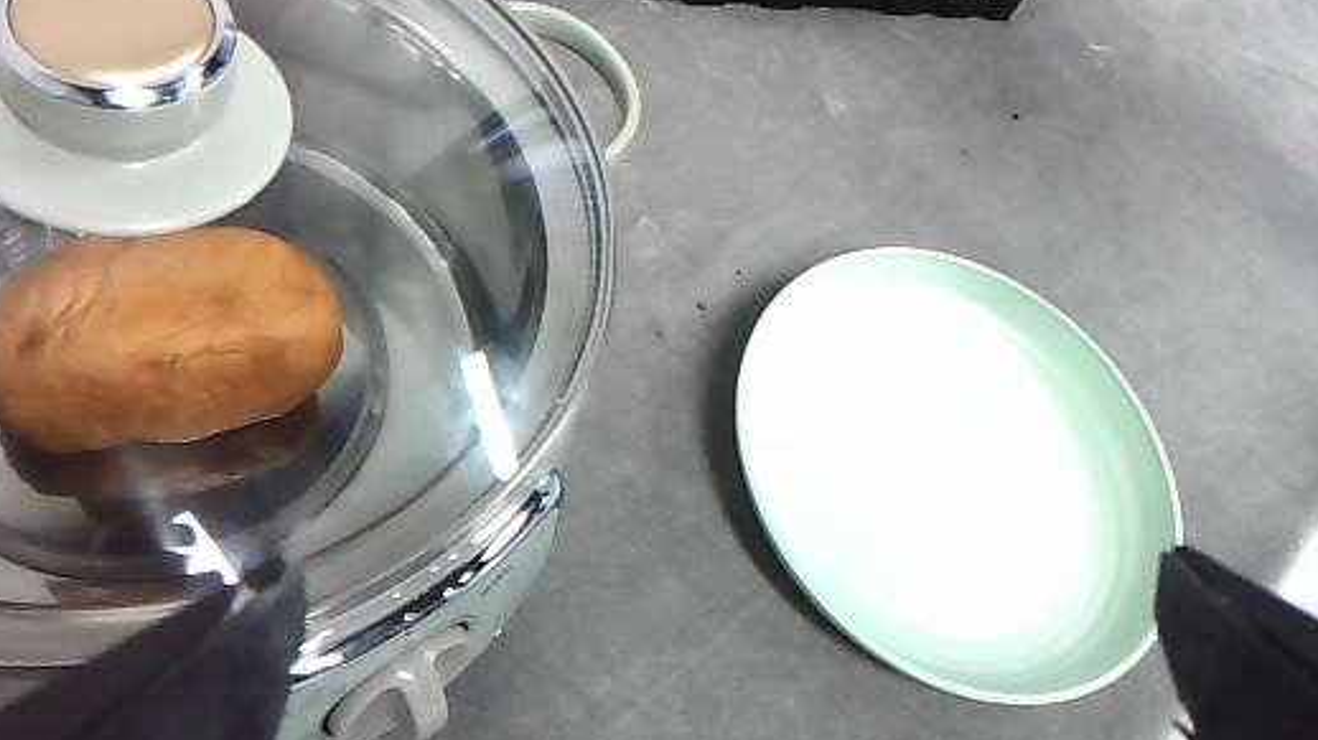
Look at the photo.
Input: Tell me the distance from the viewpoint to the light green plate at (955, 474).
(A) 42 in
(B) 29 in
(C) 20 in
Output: C
